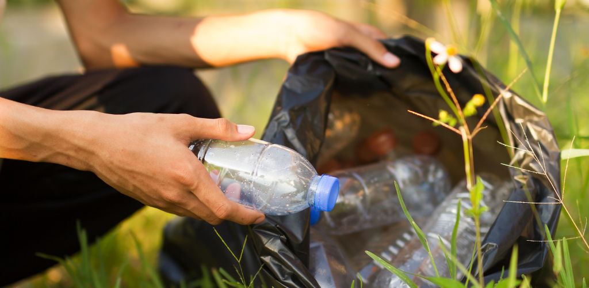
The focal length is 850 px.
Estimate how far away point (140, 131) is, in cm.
72.8
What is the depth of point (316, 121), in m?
0.847
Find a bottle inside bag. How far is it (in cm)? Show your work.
Location: (382, 194)
Edges: (317, 221), (446, 173)
Apparent size = sqrt((446 - 317)**2 + (221 - 173)**2) = 138 px
Physical size ~ 15.9 cm
Depth = focal length * physical size / apparent size = 850 * 15.9 / 138 = 97.9 cm
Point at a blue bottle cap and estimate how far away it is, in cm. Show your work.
Location: (326, 193)
Edges: (322, 211), (330, 175)
Apparent size = sqrt((330 - 322)**2 + (211 - 175)**2) = 37 px
Physical size ~ 3.1 cm
Depth = focal length * physical size / apparent size = 850 * 3.1 / 37 = 71.2 cm
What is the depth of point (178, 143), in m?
0.725
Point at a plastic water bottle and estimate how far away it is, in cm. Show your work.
Location: (266, 176)
Edges: (190, 149), (335, 199)
Apparent size = sqrt((335 - 190)**2 + (199 - 149)**2) = 153 px
Physical size ~ 14.4 cm
Depth = focal length * physical size / apparent size = 850 * 14.4 / 153 = 80.0 cm
